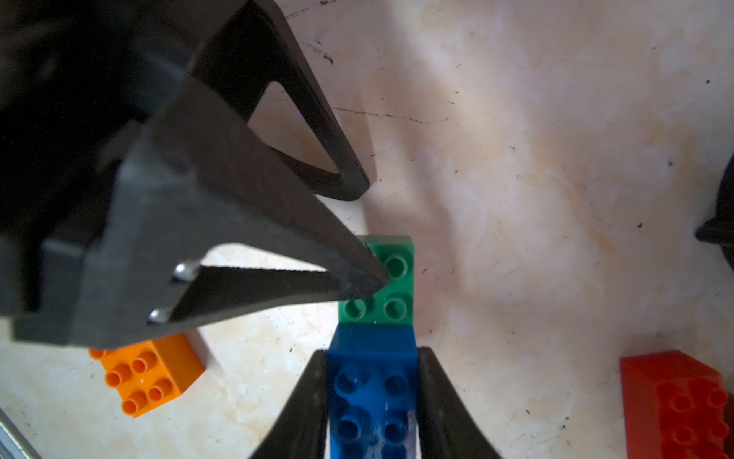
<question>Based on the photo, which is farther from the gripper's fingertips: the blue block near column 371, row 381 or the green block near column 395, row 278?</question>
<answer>The green block.</answer>
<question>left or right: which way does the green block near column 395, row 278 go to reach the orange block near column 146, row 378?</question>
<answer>Left.</answer>
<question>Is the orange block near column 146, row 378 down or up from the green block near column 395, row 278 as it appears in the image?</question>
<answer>Down.</answer>
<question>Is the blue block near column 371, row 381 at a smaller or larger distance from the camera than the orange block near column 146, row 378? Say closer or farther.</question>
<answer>Closer.</answer>
